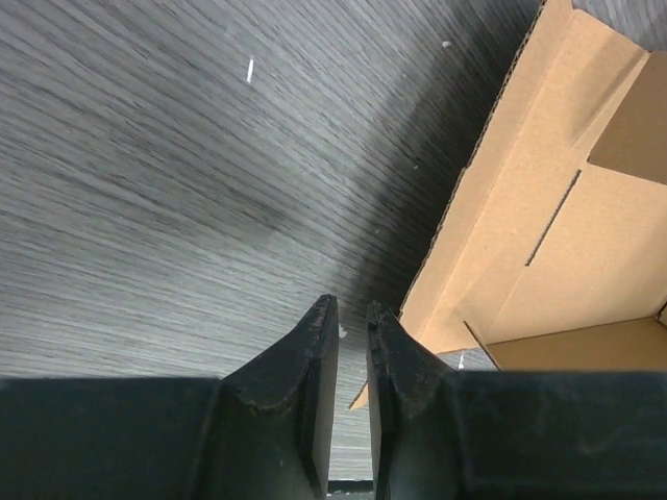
The estimated depth of pixel (381, 165) from the camera is 168 mm.
In this image, the depth of pixel (566, 136) is roughly 207 mm.
The camera's distance to pixel (398, 276) is greater than its distance to pixel (187, 194) by 66 mm.
